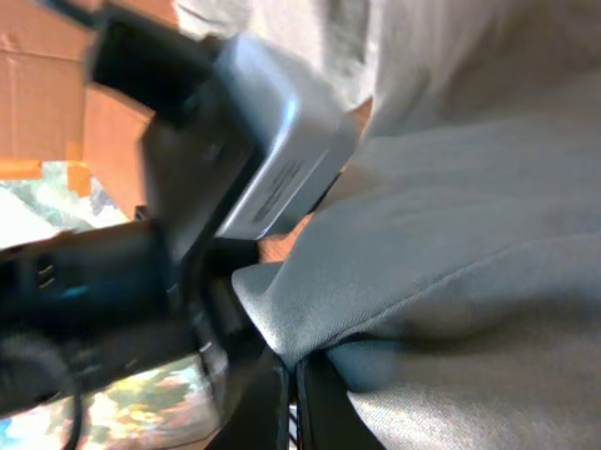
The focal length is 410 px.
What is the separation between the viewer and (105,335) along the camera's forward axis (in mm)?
130

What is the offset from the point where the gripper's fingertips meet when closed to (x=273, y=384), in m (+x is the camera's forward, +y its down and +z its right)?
(-0.024, -0.006, -0.002)

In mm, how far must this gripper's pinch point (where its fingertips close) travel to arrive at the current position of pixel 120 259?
73

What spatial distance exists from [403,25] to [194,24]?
11.47 inches

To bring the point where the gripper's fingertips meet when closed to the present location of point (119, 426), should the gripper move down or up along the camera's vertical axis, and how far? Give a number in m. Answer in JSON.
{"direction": "down", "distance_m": 0.671}

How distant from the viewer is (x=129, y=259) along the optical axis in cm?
13.5

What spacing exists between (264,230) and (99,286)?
57 mm

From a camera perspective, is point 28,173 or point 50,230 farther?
point 50,230

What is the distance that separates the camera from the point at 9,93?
2.420 ft

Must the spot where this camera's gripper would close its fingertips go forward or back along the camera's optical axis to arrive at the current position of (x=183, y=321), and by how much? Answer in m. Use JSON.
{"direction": "forward", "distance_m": 0.044}

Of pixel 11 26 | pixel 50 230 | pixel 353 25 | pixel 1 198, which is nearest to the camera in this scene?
pixel 353 25

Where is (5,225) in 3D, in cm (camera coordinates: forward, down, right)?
(85.1, 0.1, -63.6)

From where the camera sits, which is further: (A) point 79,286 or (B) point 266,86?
(A) point 79,286

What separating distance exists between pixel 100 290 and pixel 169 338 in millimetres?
28

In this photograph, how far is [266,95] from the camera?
0.318ft

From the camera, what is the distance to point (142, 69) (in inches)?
4.77

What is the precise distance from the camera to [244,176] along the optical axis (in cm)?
10.6

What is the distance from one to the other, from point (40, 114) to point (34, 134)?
0.144 feet

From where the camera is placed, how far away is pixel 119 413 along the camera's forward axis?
1.366 m

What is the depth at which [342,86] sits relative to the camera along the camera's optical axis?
32.1 centimetres

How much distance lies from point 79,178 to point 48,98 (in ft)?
0.629

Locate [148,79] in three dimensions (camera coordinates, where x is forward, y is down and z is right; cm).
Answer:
(12.3, -4.5, -4.7)

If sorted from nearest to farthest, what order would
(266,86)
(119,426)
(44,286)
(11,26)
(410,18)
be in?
(266,86) < (44,286) < (410,18) < (11,26) < (119,426)

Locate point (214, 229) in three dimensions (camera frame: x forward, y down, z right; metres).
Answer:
(0.121, 0.001, -0.026)

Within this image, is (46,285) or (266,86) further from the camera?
(46,285)

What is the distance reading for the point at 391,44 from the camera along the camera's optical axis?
284 mm

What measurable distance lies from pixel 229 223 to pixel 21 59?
32.95 inches
